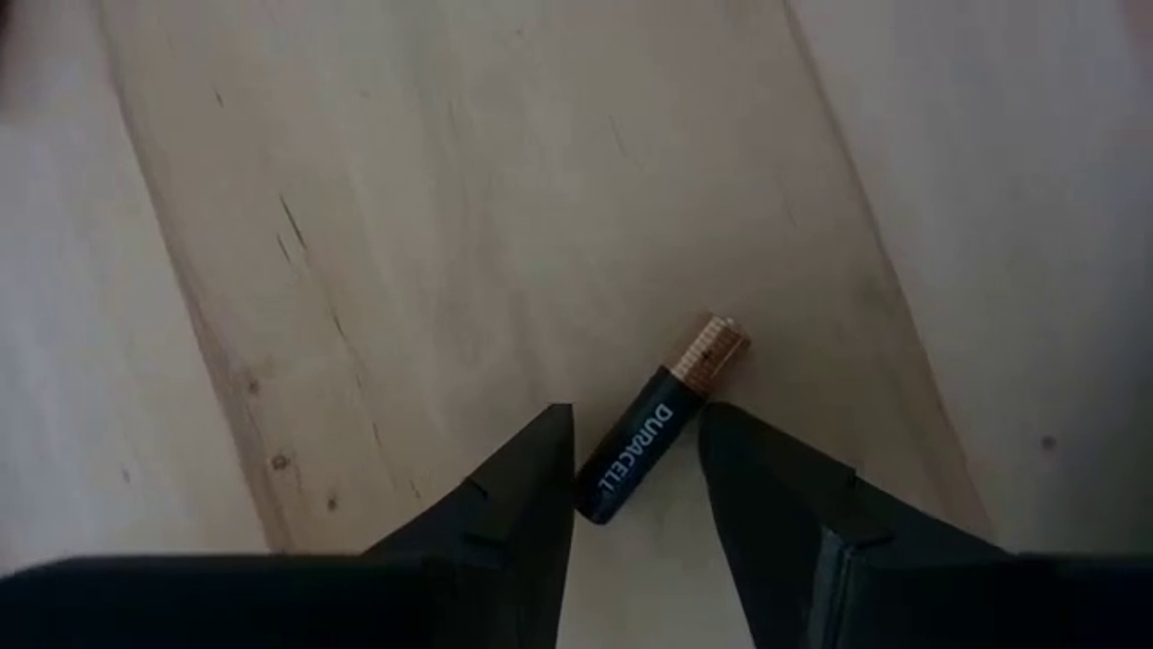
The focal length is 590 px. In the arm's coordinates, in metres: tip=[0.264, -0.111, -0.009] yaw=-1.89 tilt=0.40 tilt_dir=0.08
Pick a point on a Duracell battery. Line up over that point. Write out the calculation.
Duracell battery: pixel (667, 404)
Spot straight below the gripper: (634, 431)
Error right in the image ≈ 0.006 m
Error up in the image ≈ 0.006 m
Image right, in the arm's axes = (cos(yaw), sin(yaw)) = (cos(-1.89), sin(-1.89)) = (-0.314, -0.949)
Image up, in the arm's axes = (-sin(yaw), cos(yaw)) = (0.949, -0.314)
Move = error right × image right + error up × image up = 0.006 × (-0.314, -0.949) + 0.006 × (0.949, -0.314) = (0.004, -0.008) m
Target = tip + move = (0.264, -0.111) + (0.004, -0.008) = (0.268, -0.119) m
Length of the move = √(0.004² + (-0.008)²) = 0.009 m
Lined up before the move (within 0.02 m)? 0.009 < 0.02, so yes
